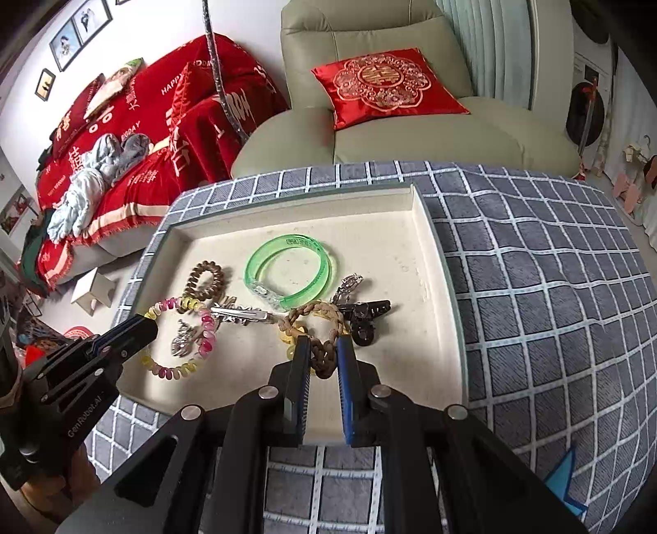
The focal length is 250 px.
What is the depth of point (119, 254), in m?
1.061
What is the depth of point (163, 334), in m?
0.219
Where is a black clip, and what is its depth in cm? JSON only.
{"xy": [359, 314], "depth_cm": 17.1}
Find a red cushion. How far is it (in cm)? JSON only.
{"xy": [395, 82], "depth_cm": 55.7}
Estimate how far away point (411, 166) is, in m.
0.282
